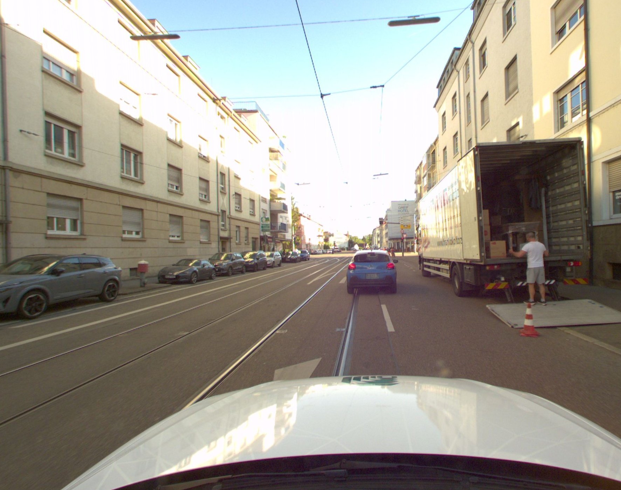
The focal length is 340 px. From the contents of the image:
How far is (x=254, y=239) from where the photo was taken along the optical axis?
1610 inches

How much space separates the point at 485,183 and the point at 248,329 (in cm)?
1041

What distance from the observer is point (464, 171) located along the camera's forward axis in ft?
27.0

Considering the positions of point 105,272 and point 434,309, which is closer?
point 434,309

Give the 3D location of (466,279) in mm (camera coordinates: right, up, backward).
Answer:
(4524, -983, -9164)

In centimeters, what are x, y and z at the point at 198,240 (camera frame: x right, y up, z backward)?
(-822, 31, -2766)

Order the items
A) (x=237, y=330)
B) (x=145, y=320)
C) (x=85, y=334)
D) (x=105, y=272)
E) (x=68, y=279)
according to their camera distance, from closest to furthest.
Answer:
(x=237, y=330) < (x=85, y=334) < (x=145, y=320) < (x=68, y=279) < (x=105, y=272)

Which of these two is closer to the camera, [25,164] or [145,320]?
[145,320]

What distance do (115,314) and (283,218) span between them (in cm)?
4407

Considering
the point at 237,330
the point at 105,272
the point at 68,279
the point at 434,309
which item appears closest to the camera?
the point at 237,330

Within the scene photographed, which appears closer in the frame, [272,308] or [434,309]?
[434,309]

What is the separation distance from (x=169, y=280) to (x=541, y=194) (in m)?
16.8

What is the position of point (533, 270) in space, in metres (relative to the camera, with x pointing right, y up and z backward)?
(5.13, -0.58, -7.08)

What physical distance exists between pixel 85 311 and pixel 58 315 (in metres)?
0.59

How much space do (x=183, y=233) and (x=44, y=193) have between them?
33.7 ft

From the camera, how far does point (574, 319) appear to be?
6.05 metres

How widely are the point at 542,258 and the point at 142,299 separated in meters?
12.8

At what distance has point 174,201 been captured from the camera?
79.8 feet

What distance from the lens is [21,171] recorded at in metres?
14.3

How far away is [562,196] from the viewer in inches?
319

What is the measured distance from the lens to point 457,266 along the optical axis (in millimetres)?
10123

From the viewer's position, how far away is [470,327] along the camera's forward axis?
6181 millimetres

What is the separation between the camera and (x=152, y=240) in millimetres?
21886
